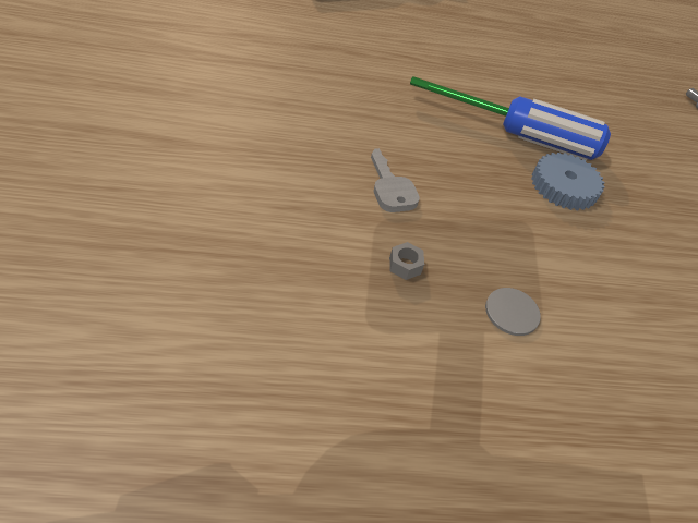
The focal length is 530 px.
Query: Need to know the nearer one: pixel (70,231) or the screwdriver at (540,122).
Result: Pixel (70,231), by the look of it.
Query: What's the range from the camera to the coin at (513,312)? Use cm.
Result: Estimated at 21 centimeters.
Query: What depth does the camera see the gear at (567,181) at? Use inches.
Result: 10 inches, roughly.
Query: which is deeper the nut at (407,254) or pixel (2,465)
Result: The nut at (407,254).
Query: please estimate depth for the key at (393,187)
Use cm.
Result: Approximately 24 centimeters.
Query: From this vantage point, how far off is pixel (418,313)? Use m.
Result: Close to 0.21 meters.
